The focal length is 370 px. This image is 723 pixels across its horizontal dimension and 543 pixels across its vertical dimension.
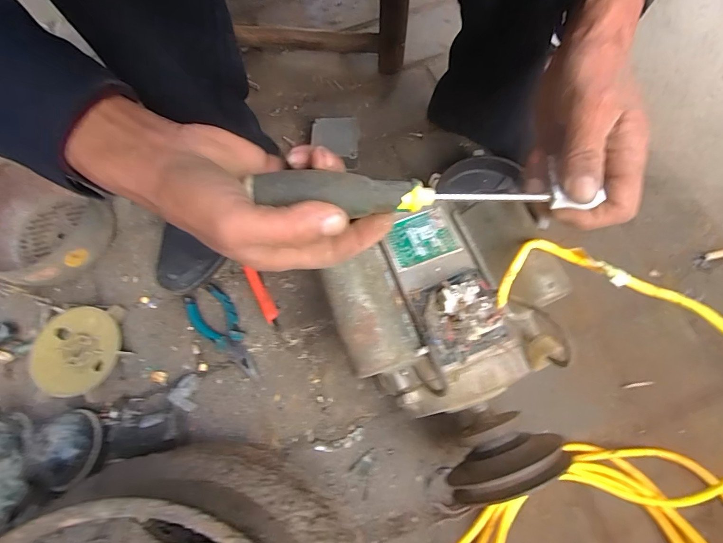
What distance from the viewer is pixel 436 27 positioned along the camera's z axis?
2.297 ft

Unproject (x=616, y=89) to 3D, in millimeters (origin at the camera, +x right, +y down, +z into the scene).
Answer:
(157, -112, 228)

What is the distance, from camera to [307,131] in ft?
2.018

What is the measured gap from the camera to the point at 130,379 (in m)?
0.493

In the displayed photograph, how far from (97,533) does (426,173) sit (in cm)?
57.5

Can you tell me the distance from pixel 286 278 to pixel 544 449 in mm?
365

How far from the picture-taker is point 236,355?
48.2 cm

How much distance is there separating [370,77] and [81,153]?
1.832 feet

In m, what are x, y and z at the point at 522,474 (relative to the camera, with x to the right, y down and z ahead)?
(0.135, 0.171, 0.310)

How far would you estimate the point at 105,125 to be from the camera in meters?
0.211

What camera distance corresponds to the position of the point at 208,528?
29.2 cm

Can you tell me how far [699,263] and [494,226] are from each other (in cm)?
39.9

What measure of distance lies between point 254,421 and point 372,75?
0.593m

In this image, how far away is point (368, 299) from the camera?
31.8 centimetres

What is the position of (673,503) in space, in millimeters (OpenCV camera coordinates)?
(346, 256, 408)

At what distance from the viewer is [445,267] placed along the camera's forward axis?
1.130 feet

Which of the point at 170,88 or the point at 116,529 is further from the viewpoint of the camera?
the point at 116,529

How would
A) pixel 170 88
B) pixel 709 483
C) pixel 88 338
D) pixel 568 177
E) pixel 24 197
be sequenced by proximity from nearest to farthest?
pixel 568 177, pixel 170 88, pixel 709 483, pixel 88 338, pixel 24 197

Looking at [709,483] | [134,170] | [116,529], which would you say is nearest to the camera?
[134,170]

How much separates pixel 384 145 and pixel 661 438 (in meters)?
0.543

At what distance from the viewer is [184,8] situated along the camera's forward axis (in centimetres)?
28.0

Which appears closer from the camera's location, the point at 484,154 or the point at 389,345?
the point at 389,345

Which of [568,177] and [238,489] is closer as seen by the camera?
[568,177]
